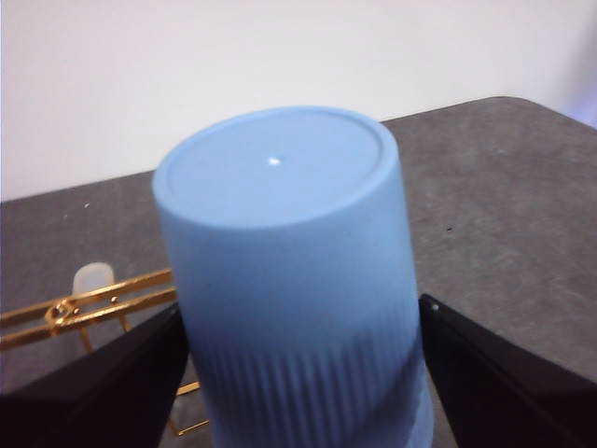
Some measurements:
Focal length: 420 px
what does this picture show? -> a blue cylindrical object held up close between dark gripper fingers, with a gold metal frame and a dark grey surface behind it.
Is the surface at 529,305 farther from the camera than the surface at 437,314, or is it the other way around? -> My answer is the surface at 529,305.
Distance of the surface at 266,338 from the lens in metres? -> Estimated at 0.089 metres.
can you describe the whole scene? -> a smooth blue cylinder with a flat, round end fills the middle of the view, with dark gripper fingers on either side of it. behind it on the left is a shiny gold metal frame with a small whitish rounded thing near it. the surface below is dark grey with some specks, and the background beyond it is pale.
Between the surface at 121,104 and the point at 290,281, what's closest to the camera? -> Pretty sure it's the point at 290,281.
